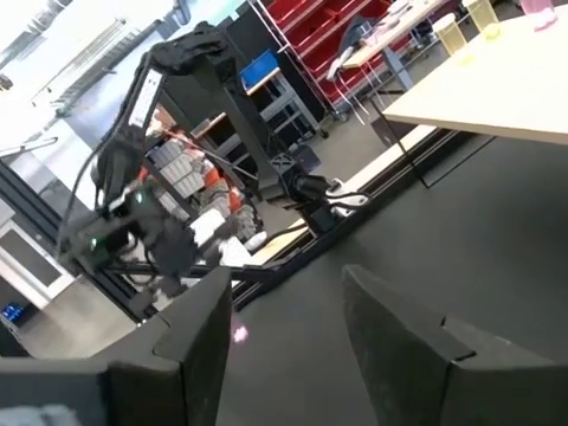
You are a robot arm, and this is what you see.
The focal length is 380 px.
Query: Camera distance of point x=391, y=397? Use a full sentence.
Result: The picture puts point x=391, y=397 at a depth of 8 centimetres.
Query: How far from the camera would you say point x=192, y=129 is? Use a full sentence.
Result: Relative to the camera, point x=192, y=129 sits at a depth of 360 centimetres.
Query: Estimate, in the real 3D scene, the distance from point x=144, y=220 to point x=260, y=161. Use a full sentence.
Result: Point x=144, y=220 and point x=260, y=161 sit about 23 centimetres from each other.
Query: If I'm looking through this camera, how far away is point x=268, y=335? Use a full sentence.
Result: The range from the camera to point x=268, y=335 is 59 centimetres.
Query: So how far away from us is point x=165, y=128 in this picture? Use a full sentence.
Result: Point x=165, y=128 has a depth from the camera of 283 centimetres.
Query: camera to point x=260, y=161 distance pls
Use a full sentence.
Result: The depth at point x=260, y=161 is 64 centimetres.
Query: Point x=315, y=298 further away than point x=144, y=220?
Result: Yes
